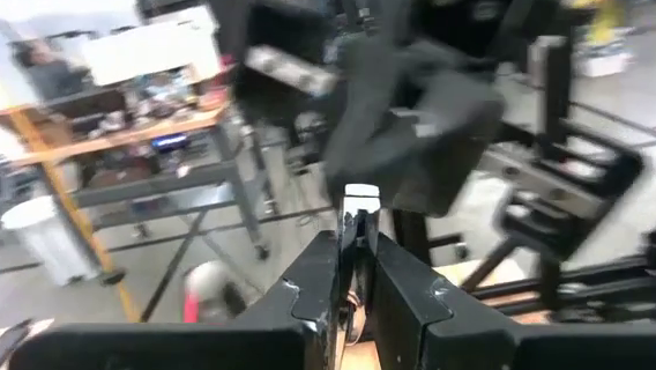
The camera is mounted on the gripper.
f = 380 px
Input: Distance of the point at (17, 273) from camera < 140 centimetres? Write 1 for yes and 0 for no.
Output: 0
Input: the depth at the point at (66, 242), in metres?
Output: Around 2.81 metres
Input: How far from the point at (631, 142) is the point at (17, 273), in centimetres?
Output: Around 542 centimetres
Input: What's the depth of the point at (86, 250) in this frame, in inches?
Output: Around 111 inches
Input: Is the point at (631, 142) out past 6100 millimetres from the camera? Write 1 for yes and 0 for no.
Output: 0
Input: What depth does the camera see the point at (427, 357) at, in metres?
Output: Around 0.06 metres
